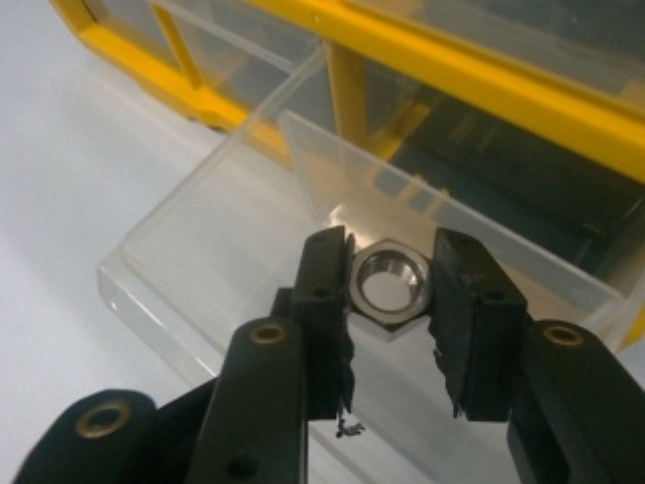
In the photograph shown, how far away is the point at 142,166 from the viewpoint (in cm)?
28.2

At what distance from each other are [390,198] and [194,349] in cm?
7.6

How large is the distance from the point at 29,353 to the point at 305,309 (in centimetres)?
21.8

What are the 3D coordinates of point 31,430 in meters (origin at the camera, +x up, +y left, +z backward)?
(-0.088, 0.135, -0.210)

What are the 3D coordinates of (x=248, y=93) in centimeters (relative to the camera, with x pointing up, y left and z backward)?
(8.0, 3.9, -23.9)

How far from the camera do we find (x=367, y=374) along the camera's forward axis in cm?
19.8

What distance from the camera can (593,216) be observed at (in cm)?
17.8

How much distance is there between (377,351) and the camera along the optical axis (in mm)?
202

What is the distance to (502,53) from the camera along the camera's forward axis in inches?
4.50

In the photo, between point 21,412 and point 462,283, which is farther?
point 21,412

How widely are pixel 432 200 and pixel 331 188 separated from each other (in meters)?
0.062

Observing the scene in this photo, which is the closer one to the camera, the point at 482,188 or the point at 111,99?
the point at 482,188

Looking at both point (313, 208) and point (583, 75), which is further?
point (313, 208)

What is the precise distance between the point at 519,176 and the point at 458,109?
0.162 ft

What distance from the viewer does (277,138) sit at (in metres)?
0.154

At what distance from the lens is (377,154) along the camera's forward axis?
0.222 m

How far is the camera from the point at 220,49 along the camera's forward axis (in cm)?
22.0
